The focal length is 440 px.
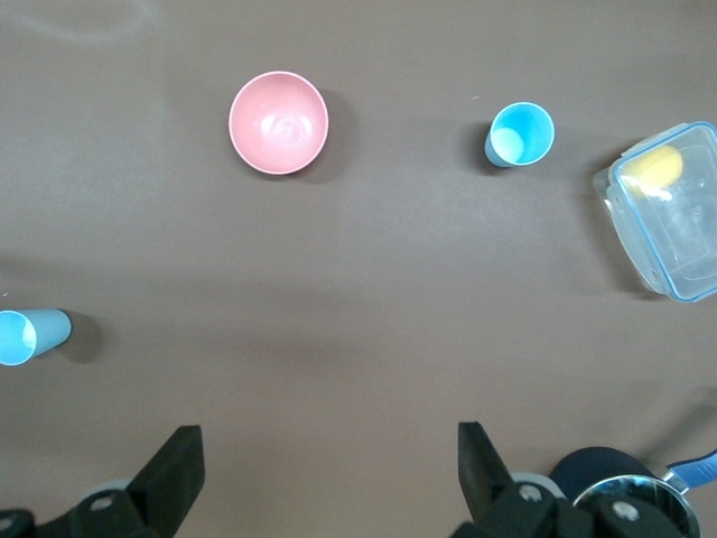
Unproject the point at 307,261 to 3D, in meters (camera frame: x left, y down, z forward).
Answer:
(0.078, -0.013, 0.632)

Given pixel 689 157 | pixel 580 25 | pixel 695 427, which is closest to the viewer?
pixel 689 157

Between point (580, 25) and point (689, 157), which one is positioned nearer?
point (689, 157)

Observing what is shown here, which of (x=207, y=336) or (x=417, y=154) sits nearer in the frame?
(x=417, y=154)

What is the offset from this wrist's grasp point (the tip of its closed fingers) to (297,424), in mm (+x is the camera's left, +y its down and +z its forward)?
(86, 173, 492)

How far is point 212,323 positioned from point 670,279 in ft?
2.05

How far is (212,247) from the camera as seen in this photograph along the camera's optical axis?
25.15 inches

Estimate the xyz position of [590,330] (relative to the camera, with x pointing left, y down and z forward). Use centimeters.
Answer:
(-32.8, 8.5, 61.5)

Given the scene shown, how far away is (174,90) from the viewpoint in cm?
62.1

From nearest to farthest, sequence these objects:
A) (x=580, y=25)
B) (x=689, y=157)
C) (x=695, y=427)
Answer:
(x=689, y=157) → (x=580, y=25) → (x=695, y=427)

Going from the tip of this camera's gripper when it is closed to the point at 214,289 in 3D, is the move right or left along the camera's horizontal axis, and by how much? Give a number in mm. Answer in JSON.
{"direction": "left", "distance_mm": 207}

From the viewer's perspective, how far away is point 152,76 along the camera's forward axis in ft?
2.04

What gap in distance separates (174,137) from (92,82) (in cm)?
14.5

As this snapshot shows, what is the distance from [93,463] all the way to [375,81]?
2.395 ft

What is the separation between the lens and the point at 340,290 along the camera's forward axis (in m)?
0.63

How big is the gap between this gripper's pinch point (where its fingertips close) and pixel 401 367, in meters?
0.49

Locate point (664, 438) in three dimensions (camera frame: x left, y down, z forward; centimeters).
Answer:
(-44.0, 24.4, 62.2)

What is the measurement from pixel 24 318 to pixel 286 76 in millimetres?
485

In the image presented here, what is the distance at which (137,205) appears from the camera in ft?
2.10

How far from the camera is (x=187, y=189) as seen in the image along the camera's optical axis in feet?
2.08

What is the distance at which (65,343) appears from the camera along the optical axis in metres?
0.67

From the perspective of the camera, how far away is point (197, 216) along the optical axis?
0.64 meters

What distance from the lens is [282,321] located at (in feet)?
2.11

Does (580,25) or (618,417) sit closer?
(580,25)

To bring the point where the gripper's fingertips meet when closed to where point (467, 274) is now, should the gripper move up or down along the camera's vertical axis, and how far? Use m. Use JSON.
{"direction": "up", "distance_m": 0.055}

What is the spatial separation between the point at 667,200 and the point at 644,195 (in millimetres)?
31

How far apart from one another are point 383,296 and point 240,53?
40.2 centimetres
